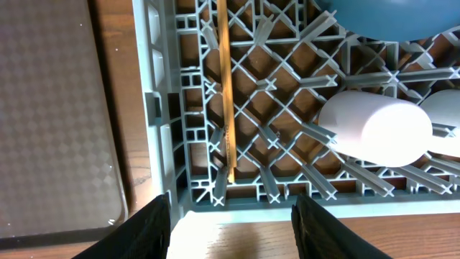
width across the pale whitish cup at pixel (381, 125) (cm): 5.9
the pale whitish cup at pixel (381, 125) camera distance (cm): 19.1
